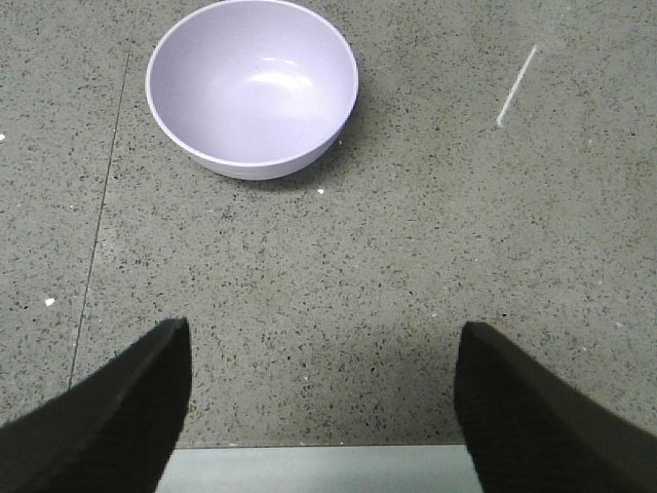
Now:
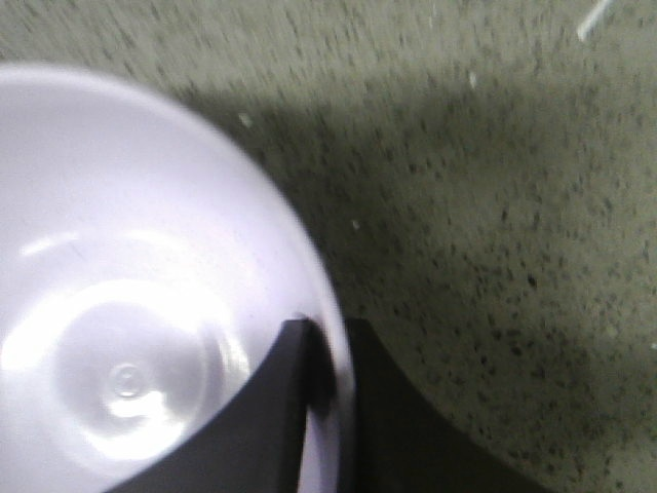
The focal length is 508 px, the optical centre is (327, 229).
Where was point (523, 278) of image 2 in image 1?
[403, 108]
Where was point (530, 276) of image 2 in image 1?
[406, 108]
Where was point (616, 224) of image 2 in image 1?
[441, 94]
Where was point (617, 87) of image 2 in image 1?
[446, 50]
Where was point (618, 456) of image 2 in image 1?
[436, 169]
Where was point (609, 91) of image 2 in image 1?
[442, 51]
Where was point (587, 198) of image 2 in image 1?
[431, 85]
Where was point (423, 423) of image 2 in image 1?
on the gripper
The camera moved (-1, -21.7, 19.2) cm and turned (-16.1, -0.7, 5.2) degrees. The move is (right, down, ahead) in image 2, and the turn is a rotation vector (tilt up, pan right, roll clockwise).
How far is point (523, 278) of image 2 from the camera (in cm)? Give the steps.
Same point in image 1: (403, 108)
Lens distortion: small
With the camera's turn undone = (403, 108) rotated by (16.1, 0.7, -5.2) degrees = (399, -67)
Shift in y = -67 - 278 = -345 px
Pixels from centre = -67 - 229 = -296 px
Depth = (focal length * move down - pixels from centre * move ahead) / shift = (508 * (-21.7) - (-296) * 19.2) / (-345) = (-11023.6 - (-5683.2)) / (-345) = -5340.4 / (-345) = 15.5 cm
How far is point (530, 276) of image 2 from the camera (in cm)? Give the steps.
Same point in image 1: (406, 108)
Lens distortion: small
With the camera's turn undone = (406, 108) rotated by (16.1, 0.7, -5.2) degrees = (403, -67)
Shift in y = -67 - 276 = -343 px
Pixels from centre = -67 - 229 = -296 px
Depth = (focal length * move down - pixels from centre * move ahead) / shift = (508 * (-21.7) - (-296) * 19.2) / (-343) = (-11023.6 - (-5683.2)) / (-343) = -5340.4 / (-343) = 15.6 cm
